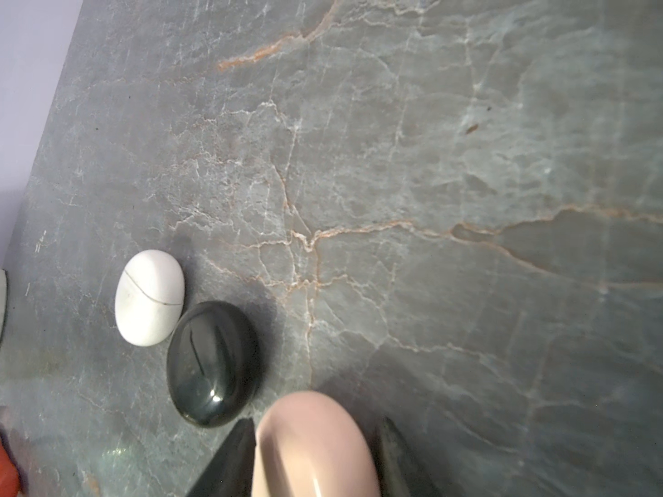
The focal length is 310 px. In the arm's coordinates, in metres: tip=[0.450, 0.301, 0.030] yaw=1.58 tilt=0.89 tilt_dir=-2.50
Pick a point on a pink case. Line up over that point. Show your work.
Pink case: at (314, 470)
Going straight down, the gripper lands at: (310, 435)
Offset right in the image ≈ 0.010 m
Offset up in the image ≈ -0.003 m
Image right, in the arm's axes = (cos(yaw), sin(yaw)) = (cos(1.58), sin(1.58)) = (-0.009, 1.000)
Image up, in the arm's axes = (-sin(yaw), cos(yaw)) = (-1.000, -0.009)
Move = offset right · image right + offset up · image up = 0.010 · (-0.009, 1.000) + (-0.003) · (-1.000, -0.009) = (0.003, 0.010) m
Goal = tip + move = (0.450, 0.301) + (0.003, 0.010) = (0.453, 0.311) m
Length of the move = √(0.003² + 0.010²) = 0.010 m
Lined up before the move (within 0.02 m)? 0.010 < 0.02, so yes
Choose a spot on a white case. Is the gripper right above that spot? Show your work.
White case: at (149, 297)
Going straight down, the gripper lands at: (310, 435)
Offset right in the image ≈ -0.100 m
Offset up in the image ≈ 0.045 m
Image right, in the arm's axes = (cos(yaw), sin(yaw)) = (cos(1.58), sin(1.58)) = (-0.009, 1.000)
Image up, in the arm's axes = (-sin(yaw), cos(yaw)) = (-1.000, -0.009)
Move = offset right · image right + offset up · image up = -0.100 · (-0.009, 1.000) + 0.045 · (-1.000, -0.009) = (-0.044, -0.100) m
Goal = tip + move = (0.450, 0.301) + (-0.044, -0.100) = (0.406, 0.201) m
Length of the move = √((-0.044)² + (-0.100)²) = 0.109 m
Lined up (within 0.02 m)? 0.109 ≥ 0.02, so no
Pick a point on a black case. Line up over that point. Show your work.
Black case: at (212, 363)
Going straight down, the gripper lands at: (310, 435)
Offset right in the image ≈ -0.046 m
Offset up in the image ≈ 0.017 m
Image right, in the arm's axes = (cos(yaw), sin(yaw)) = (cos(1.58), sin(1.58)) = (-0.009, 1.000)
Image up, in the arm's axes = (-sin(yaw), cos(yaw)) = (-1.000, -0.009)
Move = offset right · image right + offset up · image up = -0.046 · (-0.009, 1.000) + 0.017 · (-1.000, -0.009) = (-0.017, -0.046) m
Goal = tip + move = (0.450, 0.301) + (-0.017, -0.046) = (0.433, 0.255) m
Length of the move = √((-0.017)² + (-0.046)²) = 0.049 m
Lined up before the move (within 0.02 m)? 0.049 ≥ 0.02, so no
